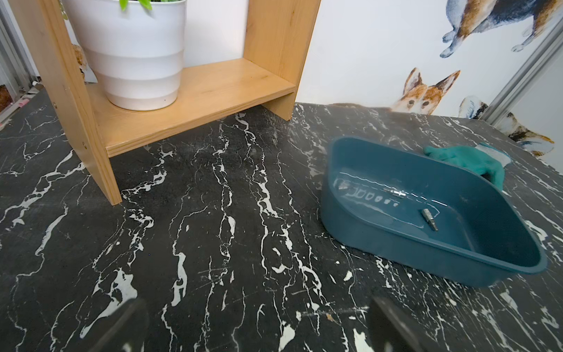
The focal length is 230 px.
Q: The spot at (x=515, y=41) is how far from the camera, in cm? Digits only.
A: 64.7
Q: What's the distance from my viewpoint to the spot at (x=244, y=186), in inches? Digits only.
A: 13.5
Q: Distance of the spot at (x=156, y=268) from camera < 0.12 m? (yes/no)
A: no
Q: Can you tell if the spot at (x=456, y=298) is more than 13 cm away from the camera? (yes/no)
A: yes
